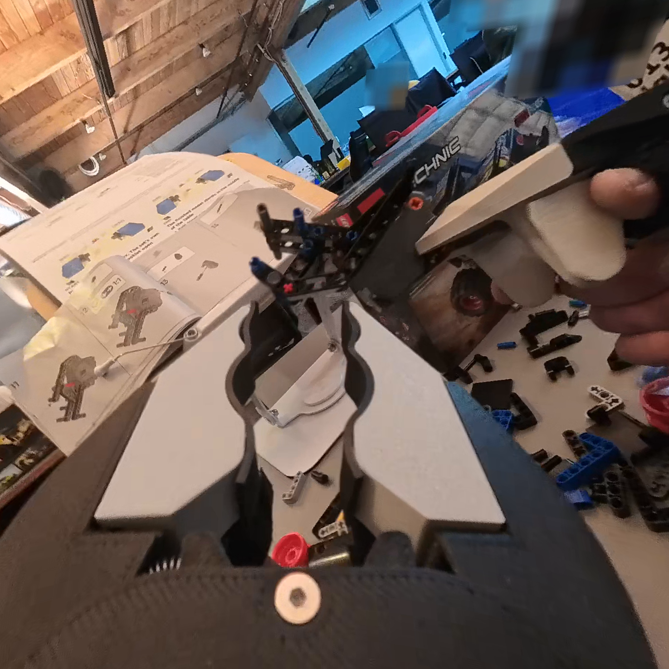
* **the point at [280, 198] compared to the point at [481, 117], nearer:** point at [481, 117]
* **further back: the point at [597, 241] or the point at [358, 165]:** point at [358, 165]
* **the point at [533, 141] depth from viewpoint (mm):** 394
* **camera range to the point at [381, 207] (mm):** 158
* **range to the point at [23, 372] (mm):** 323
